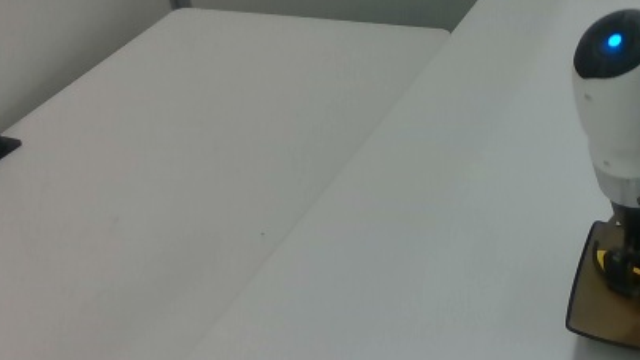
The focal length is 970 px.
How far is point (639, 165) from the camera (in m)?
0.843
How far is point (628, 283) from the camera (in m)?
0.968
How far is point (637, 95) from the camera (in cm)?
77.2
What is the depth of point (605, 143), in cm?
82.5
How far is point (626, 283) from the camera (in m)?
0.965
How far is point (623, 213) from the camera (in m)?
0.927
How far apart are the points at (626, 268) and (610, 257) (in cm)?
1.9
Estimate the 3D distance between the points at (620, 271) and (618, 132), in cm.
19.7
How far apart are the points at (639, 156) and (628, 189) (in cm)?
4.6
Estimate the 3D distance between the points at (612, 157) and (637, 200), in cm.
5.9
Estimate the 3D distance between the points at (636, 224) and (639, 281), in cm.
8.5
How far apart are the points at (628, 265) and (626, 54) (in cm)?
25.4
